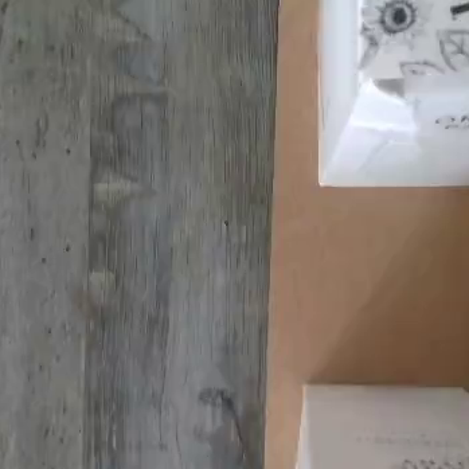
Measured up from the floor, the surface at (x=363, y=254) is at 7.4 cm.
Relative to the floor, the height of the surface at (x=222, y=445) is 0.0 cm.
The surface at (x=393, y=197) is 7.5 cm above the floor.
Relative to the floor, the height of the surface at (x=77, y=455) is 0.0 cm.
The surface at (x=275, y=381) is 7.1 cm above the floor.
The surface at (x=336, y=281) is 7.3 cm above the floor.
